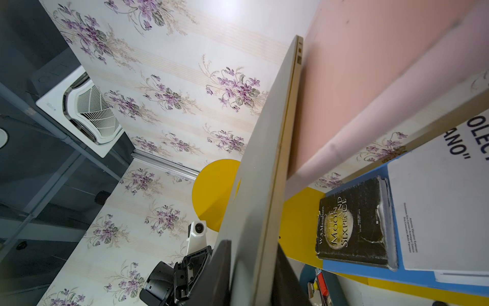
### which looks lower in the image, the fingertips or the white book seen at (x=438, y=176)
The fingertips

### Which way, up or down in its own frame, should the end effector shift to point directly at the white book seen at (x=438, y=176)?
Down

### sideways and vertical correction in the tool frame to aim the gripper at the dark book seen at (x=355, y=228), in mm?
Right: 227 millimetres, down: 207 millimetres

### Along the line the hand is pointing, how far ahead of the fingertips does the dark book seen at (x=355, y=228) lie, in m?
Approximately 0.193 metres

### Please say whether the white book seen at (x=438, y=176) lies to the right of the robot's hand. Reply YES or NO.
YES

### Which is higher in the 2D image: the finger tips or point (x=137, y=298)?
The finger tips

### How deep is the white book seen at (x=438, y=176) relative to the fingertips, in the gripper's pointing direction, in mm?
Approximately 122 millimetres

